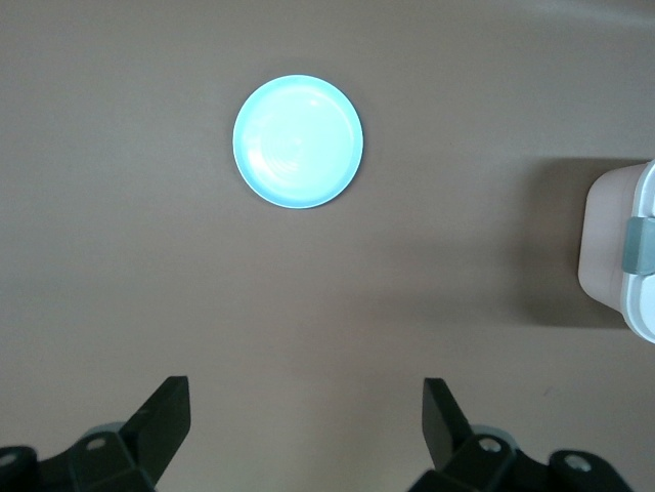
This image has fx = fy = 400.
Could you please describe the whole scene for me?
A light blue plate or disc lies on a plain grey-beige surface, and a pale container with a grey-green clip is partly in view at the right edge. Two black gripper fingers reach in from the bottom corners. The container casts a soft shadow to its left.
What's the straight distance from the white lidded box at column 618, row 256 over to the empty light blue plate at column 298, row 126 (mm)? Format: JSON
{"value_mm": 455}
the depth at the surface at column 120, row 84 (mm)? Format: JSON
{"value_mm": 569}
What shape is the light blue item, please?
The light blue item is round.
Depth of the white lidded box at column 618, row 256 from the viewer (mm)? Format: JSON
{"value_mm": 495}
Could you check which is nearer to the camera, the surface at column 154, row 437 or the surface at column 238, row 404? Format: JSON
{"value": "surface at column 154, row 437"}
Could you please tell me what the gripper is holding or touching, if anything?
Nothing at all.
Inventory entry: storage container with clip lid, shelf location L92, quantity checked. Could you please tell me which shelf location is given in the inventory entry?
The shelf location given is L92.
